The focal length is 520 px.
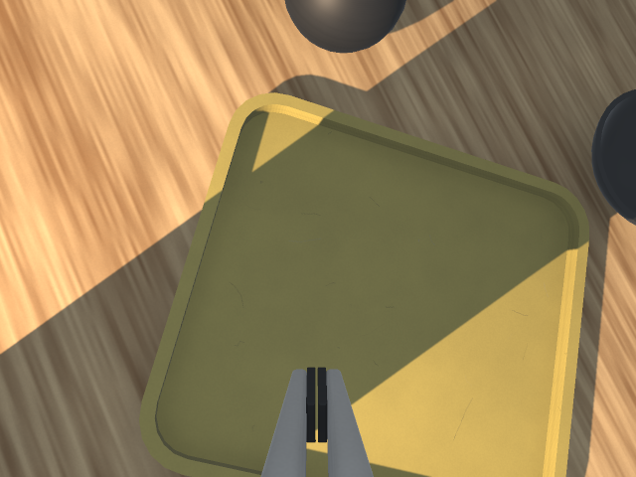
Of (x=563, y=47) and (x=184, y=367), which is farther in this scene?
(x=563, y=47)

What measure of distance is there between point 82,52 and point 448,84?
0.607 feet

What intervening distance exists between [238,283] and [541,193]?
0.535 feet

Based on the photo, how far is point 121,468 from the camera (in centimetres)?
20.9

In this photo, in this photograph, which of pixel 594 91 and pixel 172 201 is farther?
pixel 594 91

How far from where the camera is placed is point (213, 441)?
21.5 cm

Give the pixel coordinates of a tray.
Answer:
(374, 300)

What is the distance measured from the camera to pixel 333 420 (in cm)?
12.0

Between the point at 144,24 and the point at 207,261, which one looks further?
the point at 144,24

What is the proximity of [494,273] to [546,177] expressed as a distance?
0.07m

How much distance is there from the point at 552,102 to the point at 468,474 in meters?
0.20

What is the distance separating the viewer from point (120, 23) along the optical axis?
0.821 feet

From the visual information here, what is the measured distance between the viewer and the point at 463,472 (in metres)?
0.23

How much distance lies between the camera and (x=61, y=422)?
20.8 cm

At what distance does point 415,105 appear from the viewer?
275 millimetres

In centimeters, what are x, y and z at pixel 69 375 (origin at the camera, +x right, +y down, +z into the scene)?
(-10.2, 5.6, 21.2)

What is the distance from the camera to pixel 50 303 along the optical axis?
0.22 meters

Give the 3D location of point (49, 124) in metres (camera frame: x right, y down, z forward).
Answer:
(-0.120, -0.051, 0.233)
